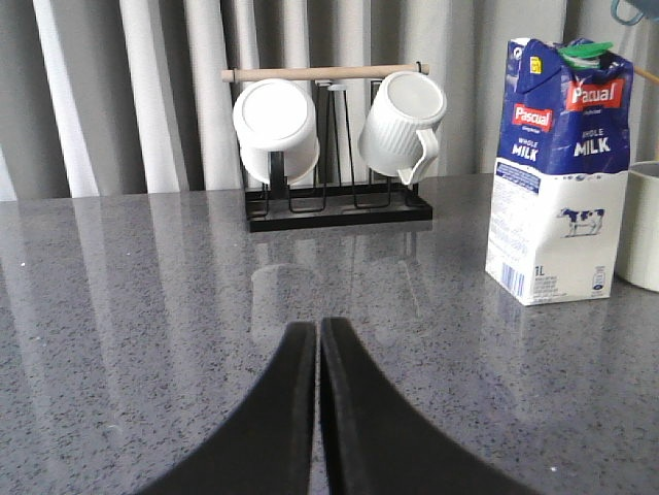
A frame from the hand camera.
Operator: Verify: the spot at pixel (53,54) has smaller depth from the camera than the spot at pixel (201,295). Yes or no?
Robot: No
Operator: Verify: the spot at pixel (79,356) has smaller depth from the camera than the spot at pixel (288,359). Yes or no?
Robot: No
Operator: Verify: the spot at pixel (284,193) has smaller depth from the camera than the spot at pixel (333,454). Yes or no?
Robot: No
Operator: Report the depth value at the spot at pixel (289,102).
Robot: The spot at pixel (289,102) is at a depth of 53.7cm.
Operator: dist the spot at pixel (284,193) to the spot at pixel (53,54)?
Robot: The straight-line distance between the spot at pixel (284,193) and the spot at pixel (53,54) is 39.1cm.
